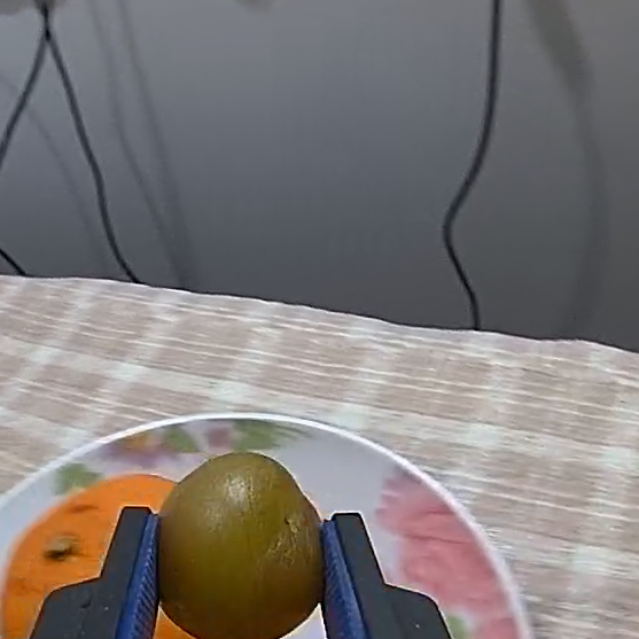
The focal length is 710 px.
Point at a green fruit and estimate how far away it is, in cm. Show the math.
Pixel: (241, 547)
Opposite edges: (158, 550), (321, 550)
Size in the image = 321 − 158 = 163 px
Actual size ≈ 2.7 cm
Distance from the camera = focal length × actual size ÷ size in the image = 710 × 2.7 ÷ 163 = 11.8 cm
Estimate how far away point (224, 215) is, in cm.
48.0
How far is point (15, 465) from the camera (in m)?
0.272
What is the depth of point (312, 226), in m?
0.452
